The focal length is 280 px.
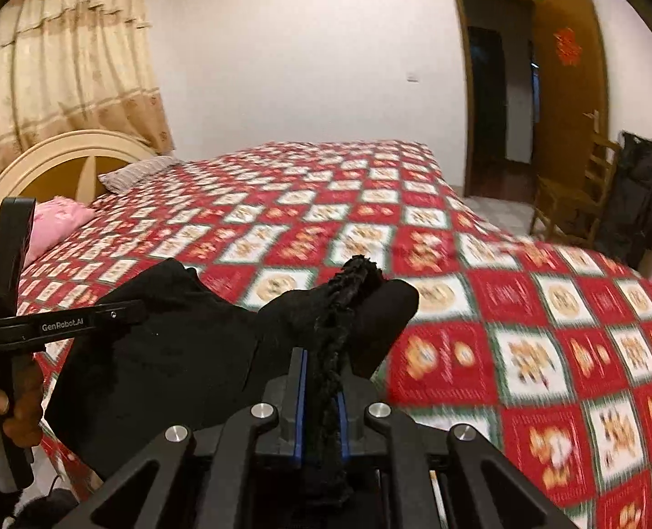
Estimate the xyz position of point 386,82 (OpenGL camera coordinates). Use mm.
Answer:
(486, 1457, -1851)

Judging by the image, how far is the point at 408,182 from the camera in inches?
27.34

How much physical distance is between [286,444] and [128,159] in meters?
2.25

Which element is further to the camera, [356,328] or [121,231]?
[121,231]

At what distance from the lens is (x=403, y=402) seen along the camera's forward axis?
0.634 feet

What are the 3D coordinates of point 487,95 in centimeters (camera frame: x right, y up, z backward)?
(212.8, 226.2, -272.6)

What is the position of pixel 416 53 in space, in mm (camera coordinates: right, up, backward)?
(733, 1694, -1670)

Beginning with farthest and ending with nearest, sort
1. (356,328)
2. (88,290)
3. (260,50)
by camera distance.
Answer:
1. (260,50)
2. (88,290)
3. (356,328)

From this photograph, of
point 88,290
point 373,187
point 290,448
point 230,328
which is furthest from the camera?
point 373,187

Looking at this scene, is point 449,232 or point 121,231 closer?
point 449,232

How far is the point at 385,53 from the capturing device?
171.4 cm

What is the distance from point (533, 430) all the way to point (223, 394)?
0.765 feet

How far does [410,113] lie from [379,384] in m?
2.29

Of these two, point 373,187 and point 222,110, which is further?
point 222,110

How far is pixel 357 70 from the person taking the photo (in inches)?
71.68

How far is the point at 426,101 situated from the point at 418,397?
92.02 inches

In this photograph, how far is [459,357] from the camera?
0.22m

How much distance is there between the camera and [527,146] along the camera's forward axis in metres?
3.02

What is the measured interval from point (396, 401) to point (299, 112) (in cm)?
228.5

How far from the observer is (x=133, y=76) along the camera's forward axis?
140.4cm

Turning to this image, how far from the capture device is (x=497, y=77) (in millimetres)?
2555

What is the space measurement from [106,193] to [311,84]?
171.5cm

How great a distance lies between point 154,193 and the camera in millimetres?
1043
